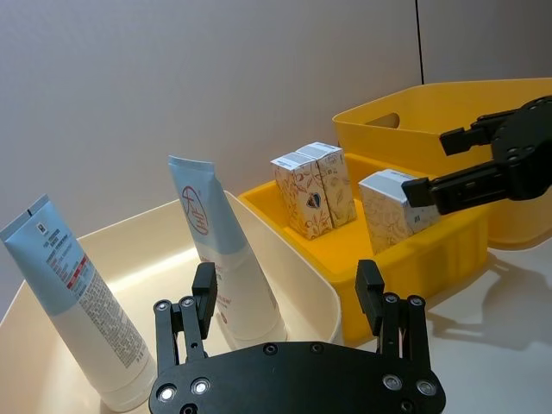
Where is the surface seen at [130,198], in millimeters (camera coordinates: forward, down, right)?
(450, -13, -192)

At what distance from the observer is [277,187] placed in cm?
45.3

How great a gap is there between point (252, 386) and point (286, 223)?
36.3 cm

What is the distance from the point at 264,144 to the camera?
19.70 inches

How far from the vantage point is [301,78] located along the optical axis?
0.491 meters

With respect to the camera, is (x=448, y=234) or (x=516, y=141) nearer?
(x=516, y=141)

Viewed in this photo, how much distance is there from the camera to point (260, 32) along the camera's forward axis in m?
0.450

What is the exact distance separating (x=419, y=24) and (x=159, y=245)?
0.529 metres

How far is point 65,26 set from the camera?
36.9 centimetres

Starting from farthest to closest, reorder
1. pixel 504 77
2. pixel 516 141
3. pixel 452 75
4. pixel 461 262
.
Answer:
pixel 504 77, pixel 452 75, pixel 461 262, pixel 516 141

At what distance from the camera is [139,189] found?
0.451m

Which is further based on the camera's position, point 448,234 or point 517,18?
point 517,18

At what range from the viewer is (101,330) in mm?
245

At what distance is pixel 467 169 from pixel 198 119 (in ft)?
1.136

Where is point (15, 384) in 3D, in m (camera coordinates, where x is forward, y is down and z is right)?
(0.276, 0.144, -0.212)

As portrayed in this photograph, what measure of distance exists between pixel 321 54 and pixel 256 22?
0.346ft

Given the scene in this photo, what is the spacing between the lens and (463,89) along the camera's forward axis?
1.667 feet

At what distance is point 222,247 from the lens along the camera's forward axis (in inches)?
9.23

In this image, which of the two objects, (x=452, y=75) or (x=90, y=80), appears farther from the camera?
(x=452, y=75)

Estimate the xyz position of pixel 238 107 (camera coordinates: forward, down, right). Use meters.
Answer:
(0.469, -0.140, -0.051)

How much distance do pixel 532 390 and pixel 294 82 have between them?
428mm

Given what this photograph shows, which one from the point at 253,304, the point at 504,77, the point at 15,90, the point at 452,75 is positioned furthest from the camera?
the point at 504,77

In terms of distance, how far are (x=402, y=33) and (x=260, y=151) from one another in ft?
0.973
